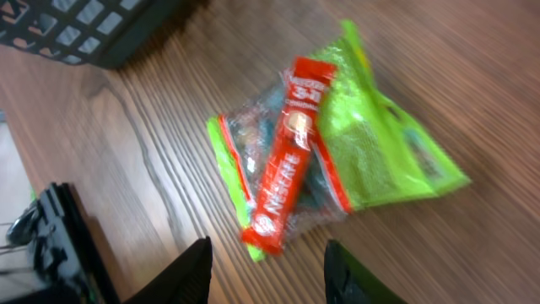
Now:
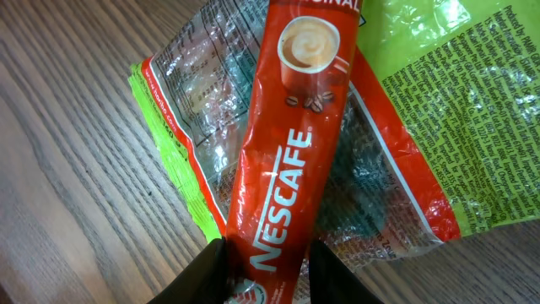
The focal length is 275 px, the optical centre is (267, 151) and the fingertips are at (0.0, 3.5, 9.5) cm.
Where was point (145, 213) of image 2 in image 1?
[203, 194]
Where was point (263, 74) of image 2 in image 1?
[275, 132]
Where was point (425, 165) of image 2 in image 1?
[339, 178]
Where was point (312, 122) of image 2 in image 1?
[298, 152]
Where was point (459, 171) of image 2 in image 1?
[352, 181]
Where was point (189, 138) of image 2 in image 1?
[238, 154]
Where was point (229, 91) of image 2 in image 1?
[261, 137]
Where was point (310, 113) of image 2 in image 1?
[297, 149]
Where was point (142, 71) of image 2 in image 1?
[217, 120]
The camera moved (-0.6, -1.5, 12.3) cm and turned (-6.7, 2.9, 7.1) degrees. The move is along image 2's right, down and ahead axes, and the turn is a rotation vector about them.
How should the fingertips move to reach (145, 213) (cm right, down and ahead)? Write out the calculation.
In image 1: (203, 194)
Lens distortion: small
Corrected for the turn = (203, 194) rotated by (6.7, -2.9, -7.1) degrees = (193, 170)
Parallax in x = 193 - 145 = 48 px
Pixels from centre = 193 - 267 = -74 px
Depth = (focal length * move right - pixels from centre * move ahead) / parallax = (275 * (-0.6) - (-74) * 12.3) / 48 = (-165 - (-910.2)) / 48 = 745.2 / 48 = 15.5 cm
Right of the camera = (x - centre x) * depth / focal length = (145 - 267) * 15.5 / 275 = -6.9 cm
Down from the camera = (y - centre y) * depth / focal length = (213 - 151) * 15.5 / 275 = 3.5 cm
Offset = (right, down, depth) - fingertips = (-6.9, 3.5, 15.5) - (0.0, 3.5, 9.5) = (-6.9, 0.0, 6.0) cm
If I closed now, would that point be between the fingertips? no
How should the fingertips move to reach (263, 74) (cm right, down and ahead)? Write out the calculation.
In image 1: (275, 132)
Lens distortion: small
Corrected for the turn = (275, 132) rotated by (6.7, -2.9, -7.1) degrees = (257, 99)
Parallax in y = 99 - 74 = 25 px
Pixels from centre = 99 - 151 = -52 px
Depth = (focal length * move down - pixels from centre * move ahead) / parallax = (275 * (-1.5) - (-52) * 12.3) / 25 = (-412.5 - (-639.6)) / 25 = 227.1 / 25 = 9.1 cm
Right of the camera = (x - centre x) * depth / focal length = (263 - 267) * 9.1 / 275 = -0.1 cm
Down from the camera = (y - centre y) * depth / focal length = (74 - 151) * 9.1 / 275 = -2.5 cm
Offset = (right, down, depth) - fingertips = (-0.1, -2.5, 9.1) - (0.0, 3.5, 9.5) = (-0.1, -6.0, -0.4) cm
If I closed now, would that point be between the fingertips? no
